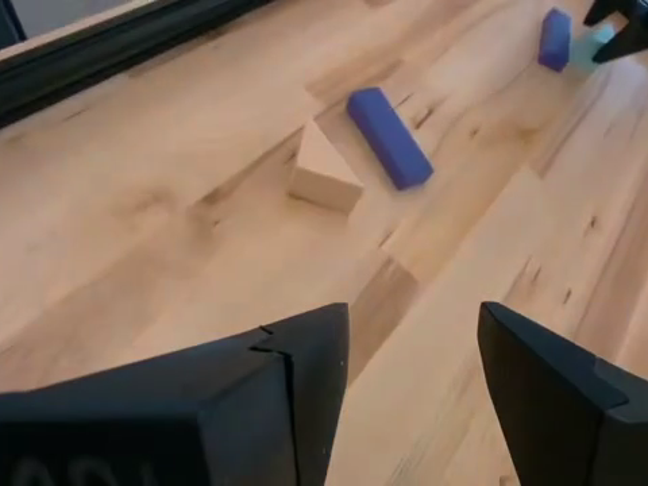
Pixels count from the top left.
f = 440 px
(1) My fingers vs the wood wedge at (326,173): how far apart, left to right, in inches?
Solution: 1.5 in left
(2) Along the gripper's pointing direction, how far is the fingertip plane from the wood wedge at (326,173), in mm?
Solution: 152 mm
